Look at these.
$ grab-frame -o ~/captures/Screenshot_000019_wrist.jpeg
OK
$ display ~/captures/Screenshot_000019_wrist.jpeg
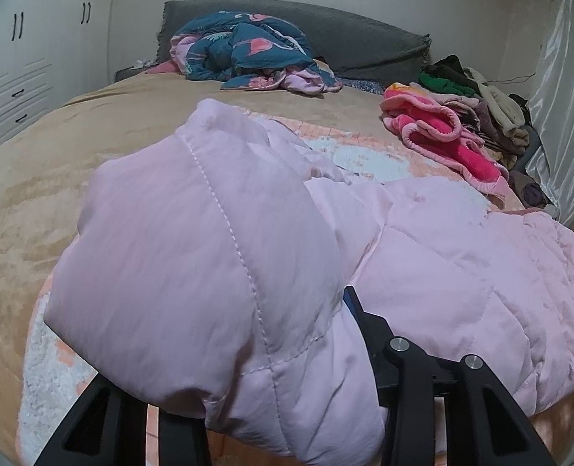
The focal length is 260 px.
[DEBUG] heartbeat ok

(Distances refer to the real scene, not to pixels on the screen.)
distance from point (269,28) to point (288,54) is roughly 35cm
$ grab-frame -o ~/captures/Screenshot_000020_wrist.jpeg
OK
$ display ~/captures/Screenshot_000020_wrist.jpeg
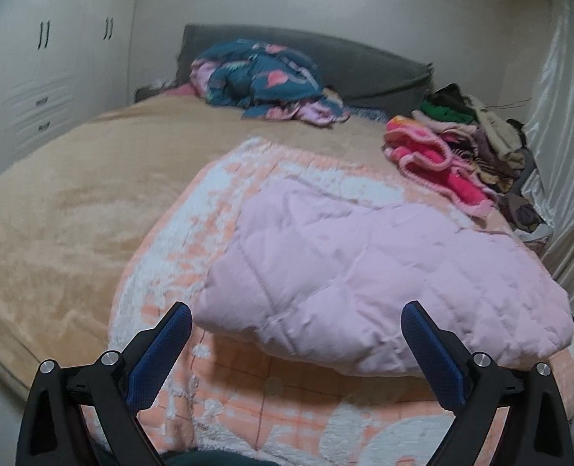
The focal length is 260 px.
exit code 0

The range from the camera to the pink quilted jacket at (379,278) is 23cm.
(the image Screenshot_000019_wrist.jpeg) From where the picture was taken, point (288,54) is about 96cm away.
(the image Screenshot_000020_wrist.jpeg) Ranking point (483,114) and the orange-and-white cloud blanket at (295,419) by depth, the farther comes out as point (483,114).
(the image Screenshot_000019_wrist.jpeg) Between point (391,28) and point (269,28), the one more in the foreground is point (269,28).
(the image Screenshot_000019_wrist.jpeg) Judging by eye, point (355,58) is 158cm from the camera.
